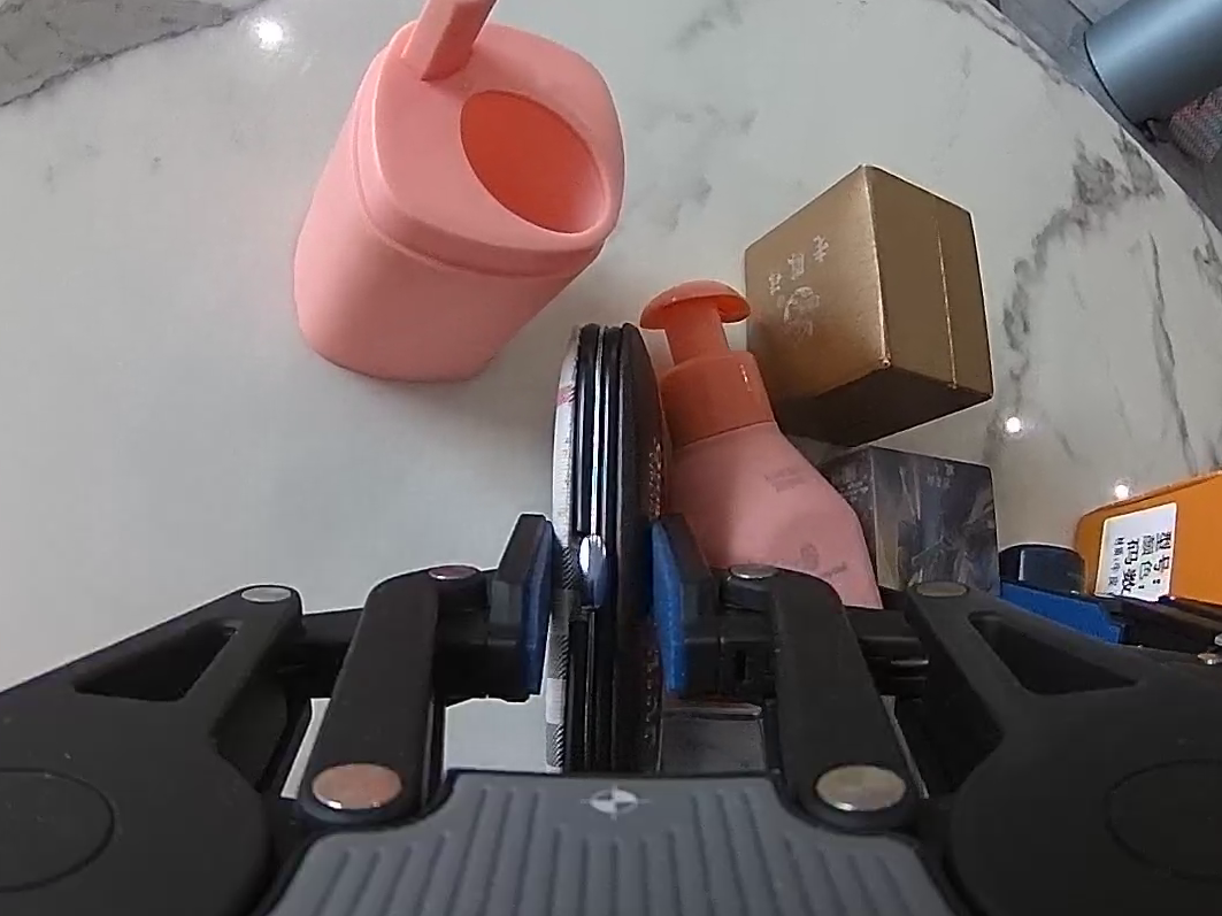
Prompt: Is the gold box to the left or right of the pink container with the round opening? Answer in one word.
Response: Right

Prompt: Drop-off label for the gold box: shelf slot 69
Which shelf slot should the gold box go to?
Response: The gold box should go to shelf slot 69.

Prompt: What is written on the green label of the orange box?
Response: The label is white, not green.

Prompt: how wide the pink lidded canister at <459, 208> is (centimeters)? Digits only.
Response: 5.2

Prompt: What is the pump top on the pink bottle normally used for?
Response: Dispensing liquid from the bottle

